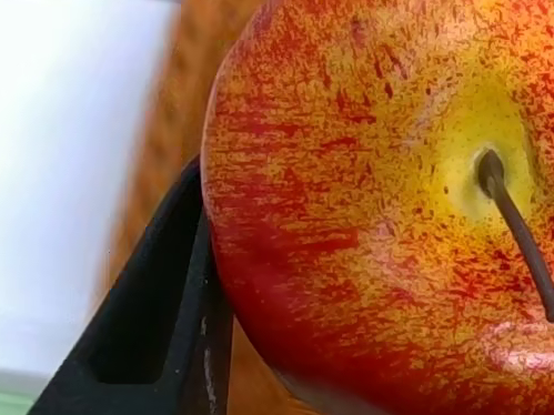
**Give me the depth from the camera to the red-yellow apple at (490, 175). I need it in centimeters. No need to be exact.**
approximately 8 cm

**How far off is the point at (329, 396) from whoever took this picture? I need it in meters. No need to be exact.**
approximately 0.09 m

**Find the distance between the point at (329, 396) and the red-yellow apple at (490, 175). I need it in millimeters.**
approximately 33 mm

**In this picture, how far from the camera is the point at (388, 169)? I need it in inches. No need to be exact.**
approximately 3 in

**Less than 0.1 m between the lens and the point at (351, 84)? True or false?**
true

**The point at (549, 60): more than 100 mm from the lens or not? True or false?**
false

